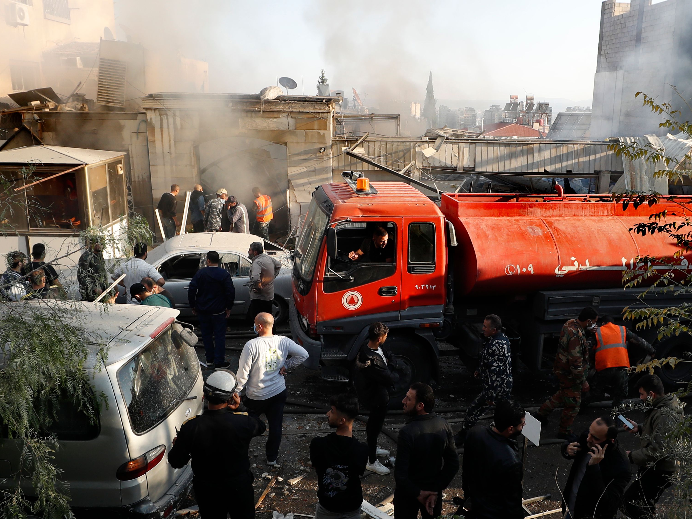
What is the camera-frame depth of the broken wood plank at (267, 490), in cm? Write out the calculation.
Edge pixels: (276, 475), (255, 509)
True size across the line of sight ≈ 36.1 cm
Size in the image = √((276 − 255)² + (509 − 475)²) = 40 px
Focal length ≈ 580 px
Depth = focal length × true size ÷ size in the image = 580 × 36.1 ÷ 40 = 523.5 cm
